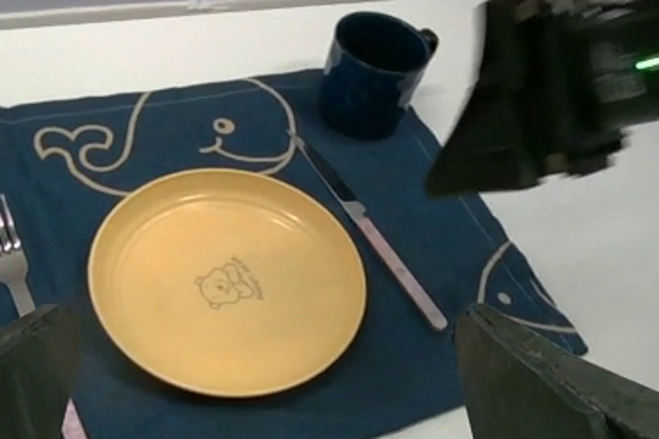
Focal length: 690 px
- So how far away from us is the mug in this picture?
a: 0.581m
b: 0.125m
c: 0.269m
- a
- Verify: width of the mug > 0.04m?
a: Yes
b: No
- a
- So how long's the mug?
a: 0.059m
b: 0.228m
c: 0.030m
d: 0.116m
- d
